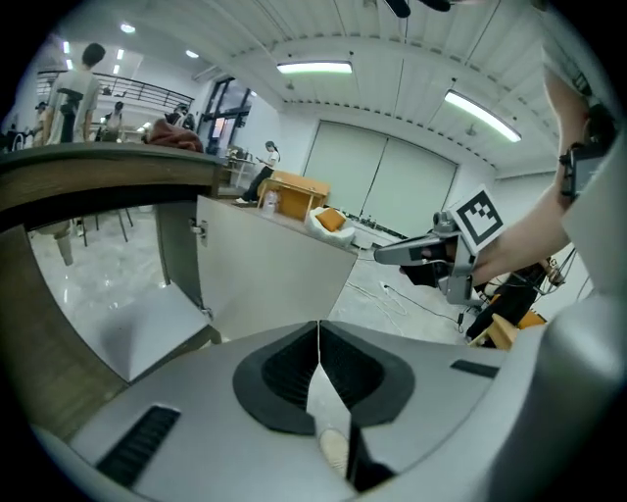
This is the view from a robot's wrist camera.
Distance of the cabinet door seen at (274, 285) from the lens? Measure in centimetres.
29.9
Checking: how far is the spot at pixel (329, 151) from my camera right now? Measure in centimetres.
324.3
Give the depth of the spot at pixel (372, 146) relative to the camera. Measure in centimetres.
294.5
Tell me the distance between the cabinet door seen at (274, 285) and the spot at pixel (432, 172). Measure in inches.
160.6
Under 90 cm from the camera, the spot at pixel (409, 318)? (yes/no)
No
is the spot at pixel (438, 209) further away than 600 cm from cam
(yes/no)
No
